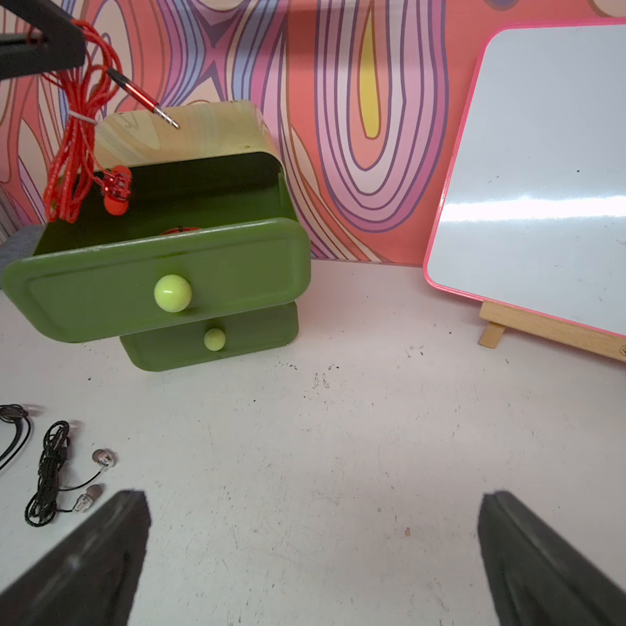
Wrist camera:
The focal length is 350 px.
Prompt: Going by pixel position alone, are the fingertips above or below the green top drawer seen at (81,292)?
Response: below

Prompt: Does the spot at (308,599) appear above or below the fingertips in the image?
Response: below

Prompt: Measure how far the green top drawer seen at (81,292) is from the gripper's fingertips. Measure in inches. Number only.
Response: 8.9

